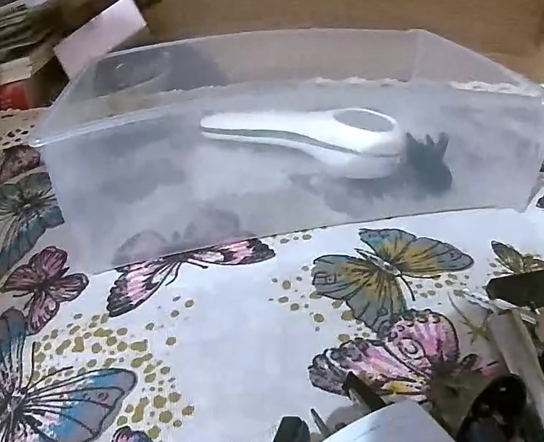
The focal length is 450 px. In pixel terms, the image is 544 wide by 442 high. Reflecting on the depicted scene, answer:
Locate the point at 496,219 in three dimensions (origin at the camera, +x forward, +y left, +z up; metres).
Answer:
(0.232, -0.126, 0.004)

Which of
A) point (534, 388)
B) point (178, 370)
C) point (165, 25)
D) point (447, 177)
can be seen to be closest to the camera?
point (534, 388)

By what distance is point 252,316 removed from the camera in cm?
17.8

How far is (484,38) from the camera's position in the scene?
44.6 cm

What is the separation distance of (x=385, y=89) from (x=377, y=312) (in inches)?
3.79

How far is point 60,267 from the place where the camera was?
0.211m

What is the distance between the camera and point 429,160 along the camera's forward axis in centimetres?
21.3

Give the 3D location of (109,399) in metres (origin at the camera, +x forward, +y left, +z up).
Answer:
(0.149, 0.063, -0.061)

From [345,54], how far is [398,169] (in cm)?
16.8

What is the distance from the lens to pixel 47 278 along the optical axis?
0.205 m

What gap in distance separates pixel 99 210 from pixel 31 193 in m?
0.117

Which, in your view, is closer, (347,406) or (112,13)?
(347,406)

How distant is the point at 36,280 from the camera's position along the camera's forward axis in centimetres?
20.5

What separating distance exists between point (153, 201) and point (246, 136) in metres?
0.049

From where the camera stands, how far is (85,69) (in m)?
0.259

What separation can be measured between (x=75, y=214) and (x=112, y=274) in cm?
3.6

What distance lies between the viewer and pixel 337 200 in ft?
0.714

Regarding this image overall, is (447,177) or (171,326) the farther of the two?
(447,177)

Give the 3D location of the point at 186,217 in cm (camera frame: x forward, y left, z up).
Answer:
(20.4, 3.9, 0.3)

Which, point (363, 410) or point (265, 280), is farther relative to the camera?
point (265, 280)

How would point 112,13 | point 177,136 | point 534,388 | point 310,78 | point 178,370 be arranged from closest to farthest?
1. point 534,388
2. point 178,370
3. point 177,136
4. point 112,13
5. point 310,78

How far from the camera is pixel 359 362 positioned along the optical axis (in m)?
0.157

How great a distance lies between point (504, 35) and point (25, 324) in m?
0.527
